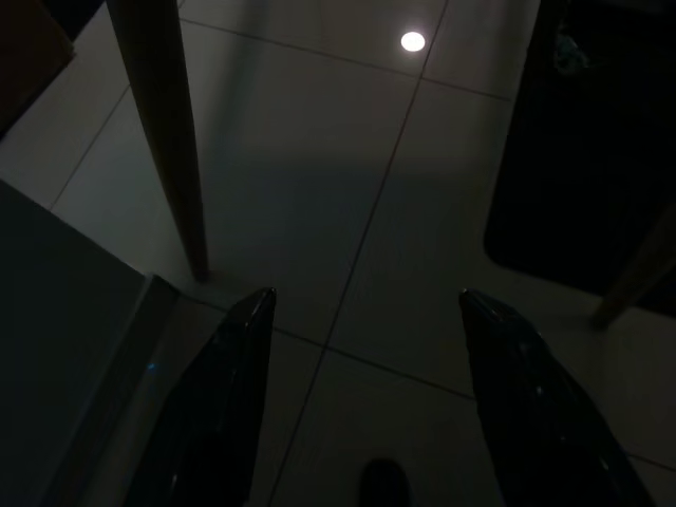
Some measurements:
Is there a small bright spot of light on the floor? Yes, there is.
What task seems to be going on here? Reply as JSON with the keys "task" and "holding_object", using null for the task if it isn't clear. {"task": null, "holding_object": false}
ok so pixel (x=317, y=71) and the bench leg at (x=164, y=138), which one is further away from the camera in this shot Pixel (x=317, y=71).
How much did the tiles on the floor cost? The photo can't show what the floor tiles cost, so I can't tell.
What distance separates pixel (x=154, y=298) from pixel (x=369, y=240)? Roughly is fine. 38 centimeters.
